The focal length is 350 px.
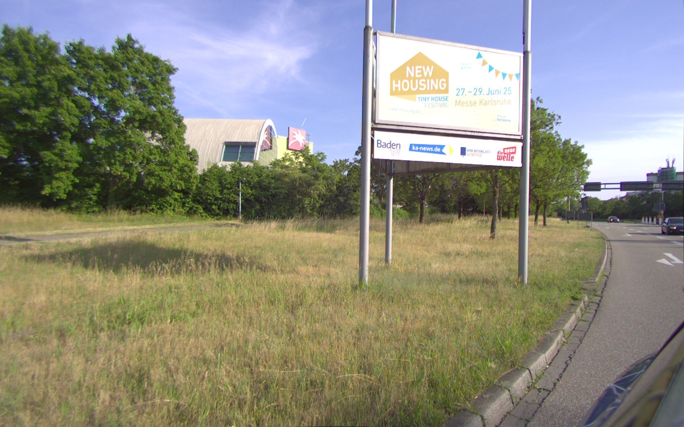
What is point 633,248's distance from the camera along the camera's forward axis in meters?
15.5

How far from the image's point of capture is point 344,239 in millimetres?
16217

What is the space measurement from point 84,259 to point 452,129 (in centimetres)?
892

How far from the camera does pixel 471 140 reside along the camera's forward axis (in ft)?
21.1

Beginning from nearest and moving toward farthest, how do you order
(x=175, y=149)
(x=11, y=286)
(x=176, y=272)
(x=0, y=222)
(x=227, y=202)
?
(x=11, y=286) → (x=176, y=272) → (x=0, y=222) → (x=175, y=149) → (x=227, y=202)

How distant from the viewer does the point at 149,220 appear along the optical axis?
2461cm

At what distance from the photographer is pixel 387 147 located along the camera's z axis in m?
6.07

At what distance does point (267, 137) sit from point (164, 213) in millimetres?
42769

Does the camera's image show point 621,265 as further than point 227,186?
No

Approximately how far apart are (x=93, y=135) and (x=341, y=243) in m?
22.4

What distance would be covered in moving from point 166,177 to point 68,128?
706cm

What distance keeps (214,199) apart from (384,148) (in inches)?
1043

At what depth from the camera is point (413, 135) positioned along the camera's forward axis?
618cm

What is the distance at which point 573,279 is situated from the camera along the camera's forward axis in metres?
7.58

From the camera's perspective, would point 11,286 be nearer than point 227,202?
Yes

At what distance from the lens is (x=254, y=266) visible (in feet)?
25.5

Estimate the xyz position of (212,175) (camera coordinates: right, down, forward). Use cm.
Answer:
(-1072, -275, 3032)

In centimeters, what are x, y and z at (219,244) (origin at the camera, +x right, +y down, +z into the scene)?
(-408, 119, 1229)

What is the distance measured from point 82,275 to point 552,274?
9.54 m

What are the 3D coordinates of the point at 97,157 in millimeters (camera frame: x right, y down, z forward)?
(-17457, -3633, 25698)

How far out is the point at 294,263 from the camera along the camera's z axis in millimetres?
8878

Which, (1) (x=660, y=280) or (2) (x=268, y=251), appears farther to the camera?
(2) (x=268, y=251)

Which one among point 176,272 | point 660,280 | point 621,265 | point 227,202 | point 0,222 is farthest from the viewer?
point 227,202
